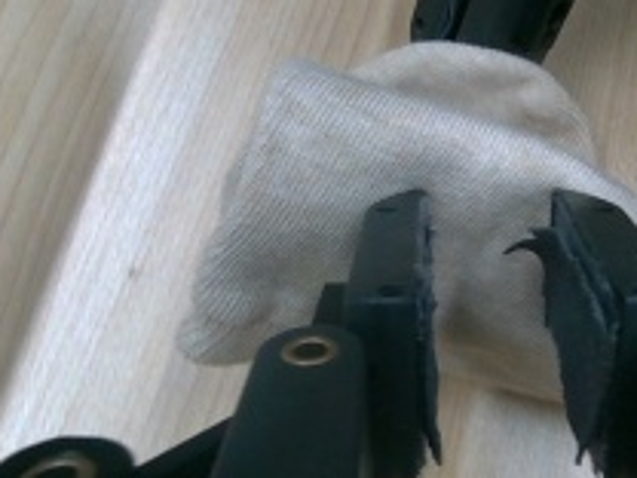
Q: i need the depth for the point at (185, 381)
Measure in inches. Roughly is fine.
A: 6 in.
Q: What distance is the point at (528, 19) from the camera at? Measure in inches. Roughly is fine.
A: 5 in.
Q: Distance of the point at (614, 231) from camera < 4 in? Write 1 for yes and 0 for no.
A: 1
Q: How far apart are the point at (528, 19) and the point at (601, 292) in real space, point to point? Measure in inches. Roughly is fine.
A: 3 in.
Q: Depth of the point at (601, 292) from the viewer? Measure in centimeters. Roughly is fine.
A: 7 cm.
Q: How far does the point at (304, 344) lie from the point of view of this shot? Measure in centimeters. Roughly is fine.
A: 7 cm.
